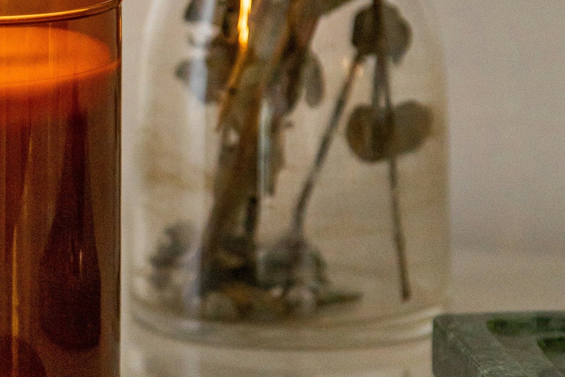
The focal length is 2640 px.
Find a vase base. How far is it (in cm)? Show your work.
Location: (291, 330)
Endpoints: (132, 316), (428, 330)
Span in pixels = sqrt((428 - 132)^2 + (330 - 316)^2) = 296 px
Real span: about 9.1 cm
Depth = focal length * real span / span in pixels = 2640 * 9.1 / 296 = 81.2 cm
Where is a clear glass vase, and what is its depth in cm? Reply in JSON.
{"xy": [293, 50], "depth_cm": 80.9}
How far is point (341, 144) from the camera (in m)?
0.815
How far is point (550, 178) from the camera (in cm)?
98.1
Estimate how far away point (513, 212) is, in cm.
98.8
